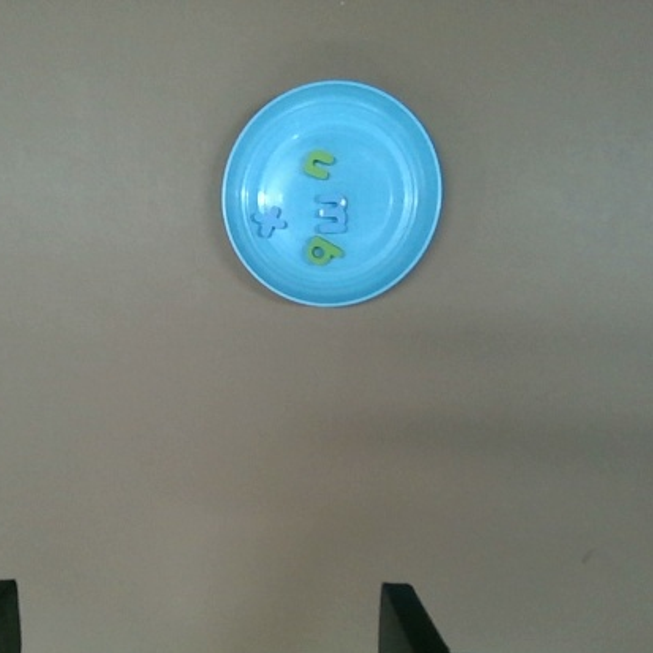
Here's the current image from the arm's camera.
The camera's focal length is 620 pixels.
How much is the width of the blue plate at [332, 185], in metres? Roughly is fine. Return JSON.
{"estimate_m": 0.20}

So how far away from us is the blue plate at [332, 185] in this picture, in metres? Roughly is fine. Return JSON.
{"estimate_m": 0.58}

